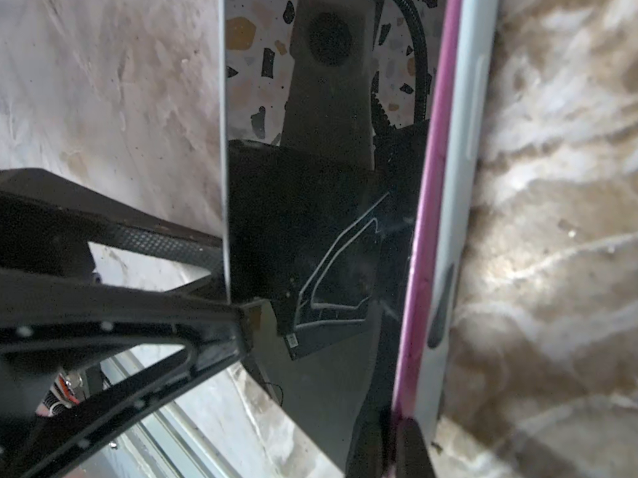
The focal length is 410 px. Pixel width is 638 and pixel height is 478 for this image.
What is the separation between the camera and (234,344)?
123 millimetres

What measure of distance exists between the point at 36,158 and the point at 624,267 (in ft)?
1.188

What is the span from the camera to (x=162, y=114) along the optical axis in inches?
6.83

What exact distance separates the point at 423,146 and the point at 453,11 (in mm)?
24

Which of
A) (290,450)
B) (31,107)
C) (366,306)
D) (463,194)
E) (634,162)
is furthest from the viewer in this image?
(31,107)

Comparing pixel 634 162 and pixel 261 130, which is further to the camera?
pixel 261 130

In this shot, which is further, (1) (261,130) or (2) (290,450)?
(2) (290,450)

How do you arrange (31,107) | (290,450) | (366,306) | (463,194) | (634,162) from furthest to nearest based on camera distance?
(31,107), (290,450), (366,306), (463,194), (634,162)

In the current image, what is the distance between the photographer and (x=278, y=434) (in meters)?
0.170

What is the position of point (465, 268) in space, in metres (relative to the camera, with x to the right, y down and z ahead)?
(0.033, 0.006, 0.088)

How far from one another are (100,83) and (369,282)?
17.6 centimetres

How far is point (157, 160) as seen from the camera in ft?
0.615

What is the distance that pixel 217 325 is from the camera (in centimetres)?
11.9

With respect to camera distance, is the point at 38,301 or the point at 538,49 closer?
the point at 538,49

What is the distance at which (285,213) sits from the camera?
0.371 ft

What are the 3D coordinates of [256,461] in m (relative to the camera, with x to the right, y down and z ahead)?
(-0.024, 0.087, 0.190)

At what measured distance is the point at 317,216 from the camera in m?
0.106

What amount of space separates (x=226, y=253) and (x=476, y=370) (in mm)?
78

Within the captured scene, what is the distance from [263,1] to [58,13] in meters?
0.181

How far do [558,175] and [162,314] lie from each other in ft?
0.317

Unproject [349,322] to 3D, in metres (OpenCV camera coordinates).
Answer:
(0.009, 0.020, 0.107)

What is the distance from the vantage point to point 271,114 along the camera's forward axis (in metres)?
0.106

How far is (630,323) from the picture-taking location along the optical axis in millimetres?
66
